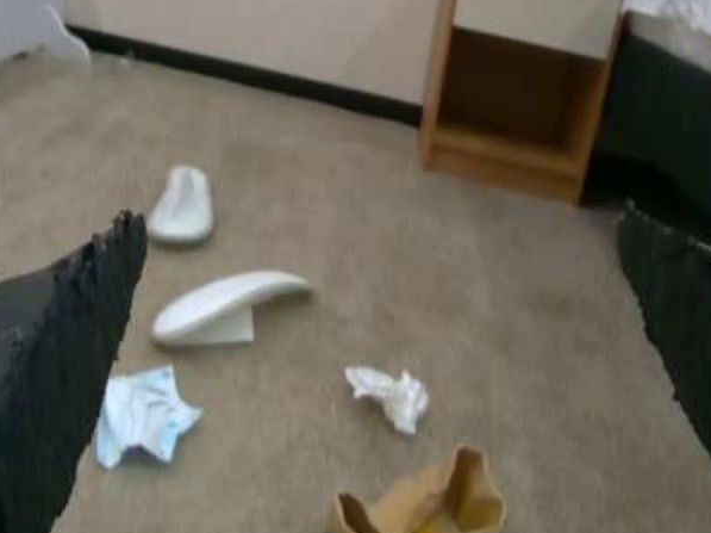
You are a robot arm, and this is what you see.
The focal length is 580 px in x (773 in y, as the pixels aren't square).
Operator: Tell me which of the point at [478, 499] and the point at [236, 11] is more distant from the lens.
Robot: The point at [236, 11] is the farther one.
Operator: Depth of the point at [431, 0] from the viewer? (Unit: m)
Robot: I'd estimate 1.66 metres.
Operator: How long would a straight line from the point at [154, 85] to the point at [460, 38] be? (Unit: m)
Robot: Estimated: 0.86 metres.
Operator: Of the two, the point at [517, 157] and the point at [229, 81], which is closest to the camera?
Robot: The point at [517, 157] is nearer the lens.
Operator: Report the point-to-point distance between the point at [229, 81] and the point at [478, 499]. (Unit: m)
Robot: I get 1.43 metres.
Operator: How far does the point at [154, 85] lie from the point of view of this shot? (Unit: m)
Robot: Around 1.62 metres.
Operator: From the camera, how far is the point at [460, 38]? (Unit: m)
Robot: Its depth is about 1.59 metres.
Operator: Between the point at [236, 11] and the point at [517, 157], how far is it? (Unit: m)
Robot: Best guess: 0.88 metres.
